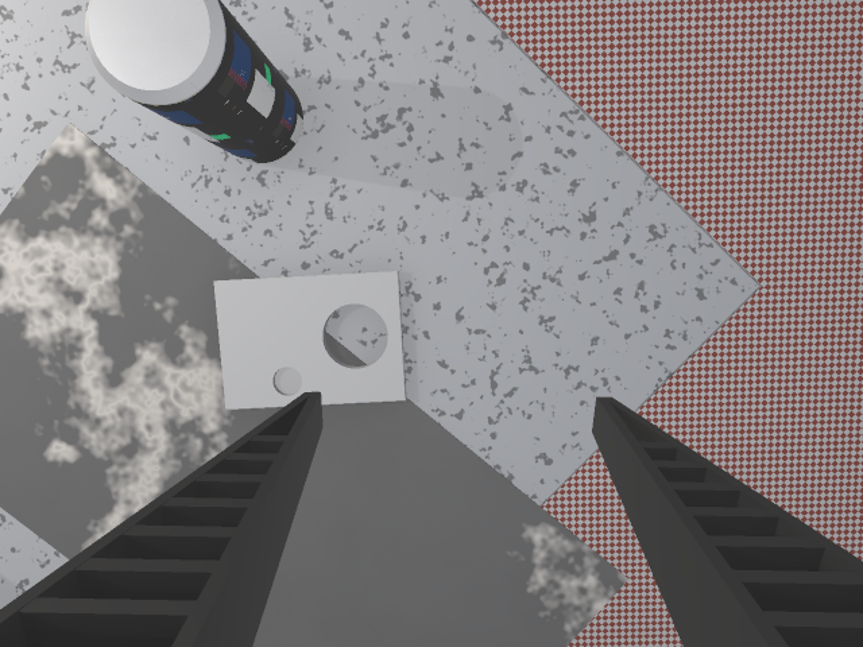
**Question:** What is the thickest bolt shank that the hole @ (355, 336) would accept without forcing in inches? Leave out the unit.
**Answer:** 1.6

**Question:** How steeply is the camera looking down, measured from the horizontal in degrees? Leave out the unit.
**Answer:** 84

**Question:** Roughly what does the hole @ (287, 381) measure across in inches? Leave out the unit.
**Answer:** 0.7

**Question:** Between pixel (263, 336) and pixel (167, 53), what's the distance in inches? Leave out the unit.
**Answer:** 6.9

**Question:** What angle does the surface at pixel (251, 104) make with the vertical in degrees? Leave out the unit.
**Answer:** 0

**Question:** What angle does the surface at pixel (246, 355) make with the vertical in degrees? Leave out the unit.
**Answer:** 90

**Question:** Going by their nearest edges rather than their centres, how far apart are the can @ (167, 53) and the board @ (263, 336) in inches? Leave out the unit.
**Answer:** 2.7

